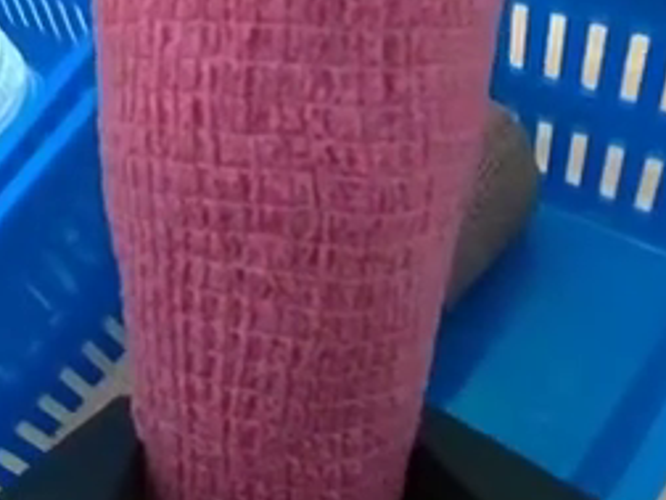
The camera depth at the point at <204, 197> is 0.074 m.
The camera depth at the point at <352, 91> is 0.072 m.
The camera depth at the point at <622, 321> is 0.175 m.
The camera depth at the point at <389, 223> is 0.077 m.
The camera depth at the point at <477, 19> is 0.077 m.
The camera depth at the point at <33, 284> is 0.153 m.
